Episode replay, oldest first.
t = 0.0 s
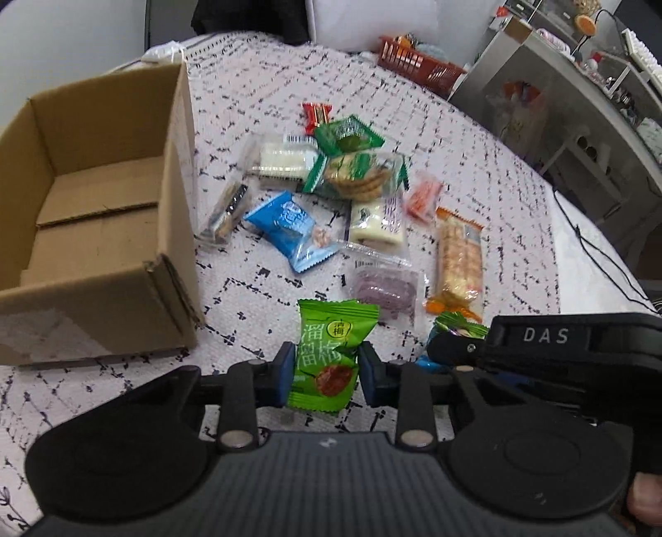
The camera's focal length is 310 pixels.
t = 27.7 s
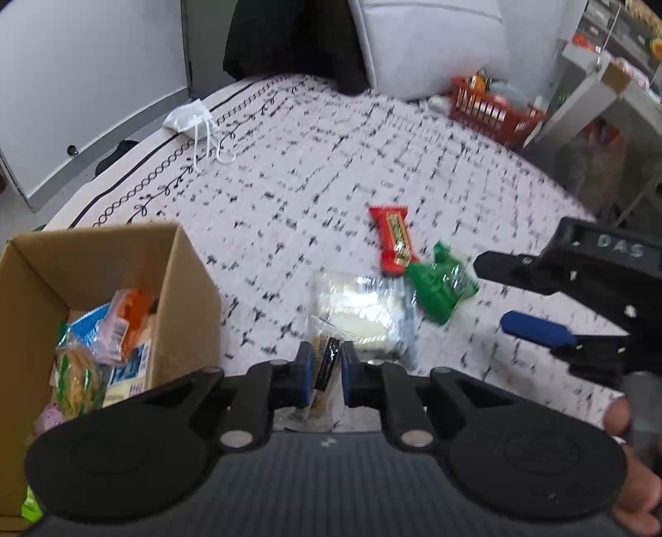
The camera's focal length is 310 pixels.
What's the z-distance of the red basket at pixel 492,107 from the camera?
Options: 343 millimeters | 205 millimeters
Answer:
343 millimeters
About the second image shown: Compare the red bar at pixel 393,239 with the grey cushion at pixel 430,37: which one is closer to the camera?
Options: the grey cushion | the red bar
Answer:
the red bar
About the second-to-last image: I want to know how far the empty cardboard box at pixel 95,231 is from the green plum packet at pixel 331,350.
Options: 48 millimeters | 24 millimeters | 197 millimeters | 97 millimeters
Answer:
197 millimeters
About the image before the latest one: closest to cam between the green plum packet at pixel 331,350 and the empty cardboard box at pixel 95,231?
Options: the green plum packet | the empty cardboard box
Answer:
the green plum packet
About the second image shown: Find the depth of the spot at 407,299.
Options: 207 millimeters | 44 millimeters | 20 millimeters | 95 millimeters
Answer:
207 millimeters
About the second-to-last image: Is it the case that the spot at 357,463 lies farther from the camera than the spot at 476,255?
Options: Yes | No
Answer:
No
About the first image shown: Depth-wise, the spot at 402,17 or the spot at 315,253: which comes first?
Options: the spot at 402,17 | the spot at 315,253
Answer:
the spot at 315,253
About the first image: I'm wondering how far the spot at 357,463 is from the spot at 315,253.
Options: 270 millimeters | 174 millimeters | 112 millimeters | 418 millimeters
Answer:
174 millimeters
